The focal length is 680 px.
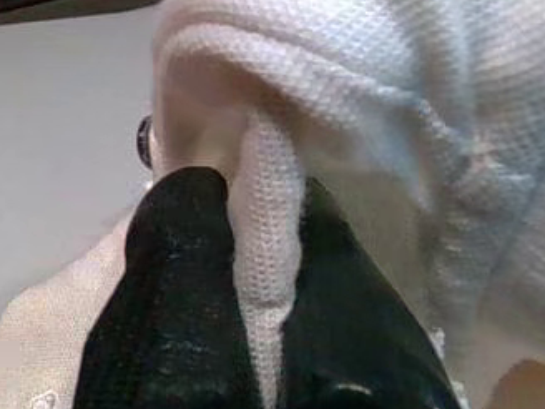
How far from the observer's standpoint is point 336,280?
0.06 metres

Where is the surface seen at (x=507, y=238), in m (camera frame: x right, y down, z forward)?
(0.025, 0.003, 0.075)

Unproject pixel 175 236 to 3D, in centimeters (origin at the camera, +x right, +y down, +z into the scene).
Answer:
(-0.9, 0.3, 6.4)

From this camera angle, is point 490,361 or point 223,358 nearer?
point 223,358

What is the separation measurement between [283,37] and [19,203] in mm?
302

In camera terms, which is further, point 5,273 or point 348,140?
point 5,273

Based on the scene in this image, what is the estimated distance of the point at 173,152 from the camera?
0.09 metres

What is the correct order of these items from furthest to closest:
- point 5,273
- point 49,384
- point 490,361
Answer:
point 5,273
point 49,384
point 490,361

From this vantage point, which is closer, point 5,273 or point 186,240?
point 186,240

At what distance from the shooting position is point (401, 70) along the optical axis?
2.60 inches

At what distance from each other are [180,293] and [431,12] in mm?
35

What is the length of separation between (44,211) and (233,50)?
285 millimetres

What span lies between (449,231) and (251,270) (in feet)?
0.08

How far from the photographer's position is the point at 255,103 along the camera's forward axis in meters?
0.07

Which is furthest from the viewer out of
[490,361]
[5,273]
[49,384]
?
[5,273]

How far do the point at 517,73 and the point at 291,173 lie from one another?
23mm

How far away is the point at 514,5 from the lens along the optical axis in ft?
0.22

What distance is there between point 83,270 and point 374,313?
93 millimetres

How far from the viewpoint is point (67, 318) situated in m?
0.14

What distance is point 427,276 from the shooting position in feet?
0.27

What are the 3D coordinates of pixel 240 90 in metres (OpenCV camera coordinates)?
(-0.003, -0.011, 0.068)

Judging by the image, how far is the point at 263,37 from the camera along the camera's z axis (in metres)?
0.06

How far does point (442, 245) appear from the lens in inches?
3.07
